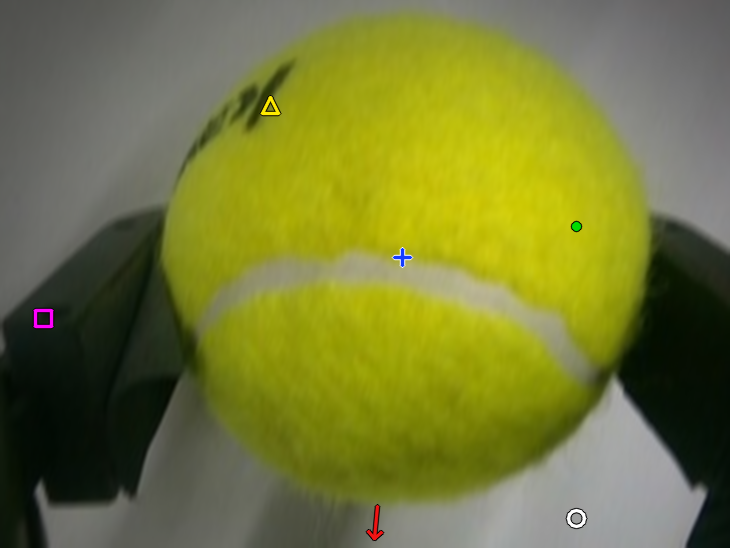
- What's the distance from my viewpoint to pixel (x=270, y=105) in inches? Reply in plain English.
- It's 2.5in away.
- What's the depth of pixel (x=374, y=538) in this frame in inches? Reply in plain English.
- The camera is 4.9in from pixel (x=374, y=538).
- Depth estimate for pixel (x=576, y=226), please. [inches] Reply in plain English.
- I'd estimate 2.4in.
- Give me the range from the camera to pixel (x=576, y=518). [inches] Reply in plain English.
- Roughly 5.4in from the viewpoint.
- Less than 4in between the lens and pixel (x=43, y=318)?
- Yep.
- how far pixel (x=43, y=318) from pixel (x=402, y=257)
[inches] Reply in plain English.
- My estimate is 1.6in.
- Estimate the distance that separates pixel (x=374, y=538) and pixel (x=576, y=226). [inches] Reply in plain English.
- Looks like 3.5in.
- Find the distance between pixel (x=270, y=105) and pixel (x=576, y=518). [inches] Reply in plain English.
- 4.6in or so.
